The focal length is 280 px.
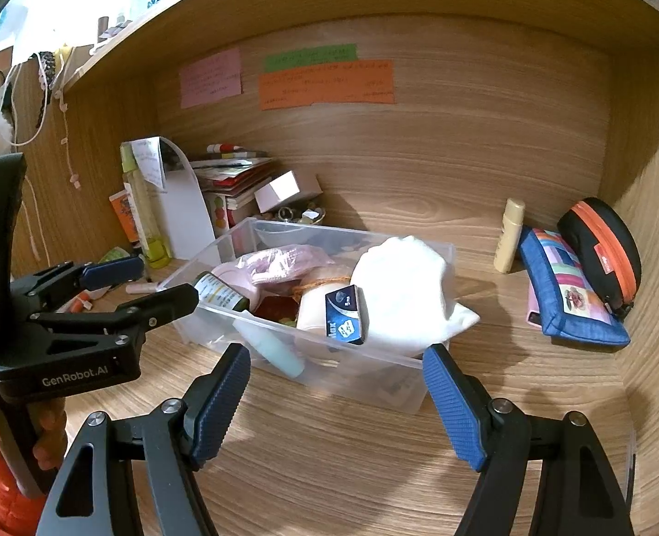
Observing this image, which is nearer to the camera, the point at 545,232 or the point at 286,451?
the point at 286,451

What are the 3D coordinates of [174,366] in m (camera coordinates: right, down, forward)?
(-0.163, 0.102, 0.254)

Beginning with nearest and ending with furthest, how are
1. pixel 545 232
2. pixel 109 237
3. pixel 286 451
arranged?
1. pixel 286 451
2. pixel 545 232
3. pixel 109 237

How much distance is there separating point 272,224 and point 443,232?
24.5cm

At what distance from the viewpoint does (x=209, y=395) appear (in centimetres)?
7.5

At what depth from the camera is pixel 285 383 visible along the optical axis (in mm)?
237

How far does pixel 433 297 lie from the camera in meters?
0.177

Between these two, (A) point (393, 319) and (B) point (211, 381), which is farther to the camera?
(A) point (393, 319)

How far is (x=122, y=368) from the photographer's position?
0.087 meters

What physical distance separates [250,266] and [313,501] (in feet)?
0.668

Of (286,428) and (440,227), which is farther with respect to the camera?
(440,227)

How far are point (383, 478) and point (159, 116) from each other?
668 millimetres

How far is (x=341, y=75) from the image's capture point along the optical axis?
1.074ft

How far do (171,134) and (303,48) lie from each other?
0.316 m

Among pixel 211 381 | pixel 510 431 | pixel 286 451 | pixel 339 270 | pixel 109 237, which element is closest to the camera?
pixel 510 431

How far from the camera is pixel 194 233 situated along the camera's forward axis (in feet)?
1.299

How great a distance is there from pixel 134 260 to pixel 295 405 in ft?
0.580

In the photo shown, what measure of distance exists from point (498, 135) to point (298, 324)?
13.30 inches

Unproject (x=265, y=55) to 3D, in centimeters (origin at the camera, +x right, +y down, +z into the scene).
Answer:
(-9.8, -32.2, 33.6)

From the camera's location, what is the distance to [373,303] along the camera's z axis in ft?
0.658

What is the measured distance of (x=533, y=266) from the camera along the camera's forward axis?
0.885ft

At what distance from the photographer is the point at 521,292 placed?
307 mm

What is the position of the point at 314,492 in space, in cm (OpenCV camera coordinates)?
(-1.1, 15.4, 15.2)
